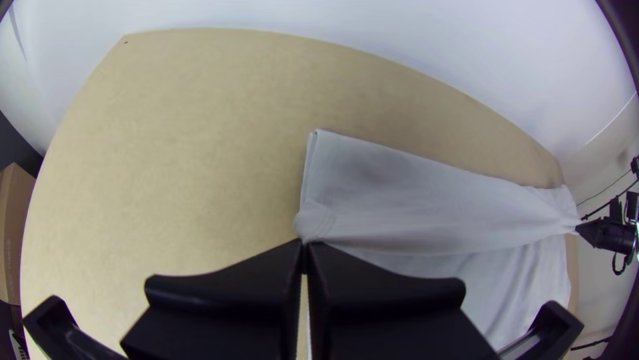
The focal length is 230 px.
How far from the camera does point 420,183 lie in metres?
0.196

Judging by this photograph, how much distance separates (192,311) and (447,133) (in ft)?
1.010

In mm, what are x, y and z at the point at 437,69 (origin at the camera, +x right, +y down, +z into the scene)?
(223, -191, 307)

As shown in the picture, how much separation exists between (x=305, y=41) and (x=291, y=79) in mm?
87

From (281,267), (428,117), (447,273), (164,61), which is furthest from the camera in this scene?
(428,117)

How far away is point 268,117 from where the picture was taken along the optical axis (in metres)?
0.197

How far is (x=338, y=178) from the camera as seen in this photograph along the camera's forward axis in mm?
182

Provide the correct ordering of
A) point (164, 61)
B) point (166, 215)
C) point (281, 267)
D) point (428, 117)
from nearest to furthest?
point (281, 267)
point (166, 215)
point (164, 61)
point (428, 117)

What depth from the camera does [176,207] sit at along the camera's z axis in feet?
0.493

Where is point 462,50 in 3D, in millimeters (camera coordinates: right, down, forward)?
(254, -214, 258)

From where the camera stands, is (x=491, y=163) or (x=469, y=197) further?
(x=491, y=163)

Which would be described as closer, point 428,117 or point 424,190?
point 424,190

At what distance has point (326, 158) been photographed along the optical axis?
0.613 feet

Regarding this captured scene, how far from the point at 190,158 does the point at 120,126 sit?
9.2cm

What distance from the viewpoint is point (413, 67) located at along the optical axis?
31.3 centimetres

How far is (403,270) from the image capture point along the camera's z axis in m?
0.168

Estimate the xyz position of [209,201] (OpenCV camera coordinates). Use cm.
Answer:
(-7.0, 1.3, 15.8)

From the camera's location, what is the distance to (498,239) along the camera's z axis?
192mm

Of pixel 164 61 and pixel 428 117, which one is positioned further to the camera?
pixel 428 117

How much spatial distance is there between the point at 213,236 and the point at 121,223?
3.15 inches

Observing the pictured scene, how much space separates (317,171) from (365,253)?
7.5cm

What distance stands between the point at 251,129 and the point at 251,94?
0.042 meters

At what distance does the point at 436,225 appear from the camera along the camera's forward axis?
181mm
